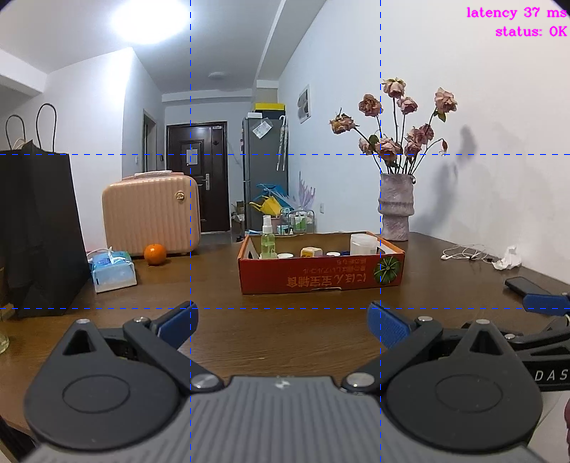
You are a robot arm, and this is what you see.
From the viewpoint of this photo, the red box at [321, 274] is 48.3 centimetres away.
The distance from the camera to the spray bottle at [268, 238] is 60.0 centimetres.
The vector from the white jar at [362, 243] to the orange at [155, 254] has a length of 52.1 centimetres.
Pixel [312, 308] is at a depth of 42.7 centimetres.
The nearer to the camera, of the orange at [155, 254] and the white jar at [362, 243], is the white jar.
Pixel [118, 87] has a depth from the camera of 221.2 centimetres.
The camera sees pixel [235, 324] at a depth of 38.3 centimetres.
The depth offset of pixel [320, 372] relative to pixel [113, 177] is -215.5 centimetres.
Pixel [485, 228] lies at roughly 68.1 centimetres from the camera.
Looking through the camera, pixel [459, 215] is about 80.3 centimetres away.
